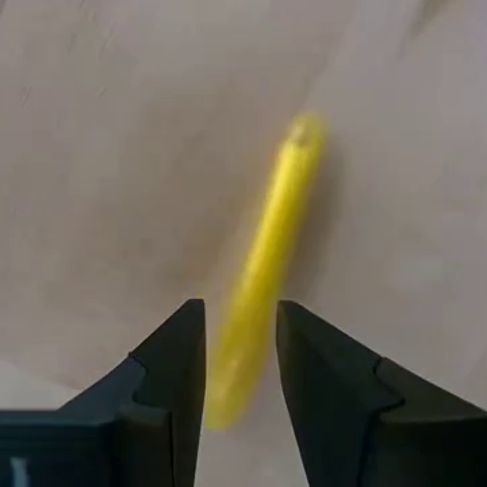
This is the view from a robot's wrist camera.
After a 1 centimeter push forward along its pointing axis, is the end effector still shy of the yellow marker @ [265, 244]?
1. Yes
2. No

1

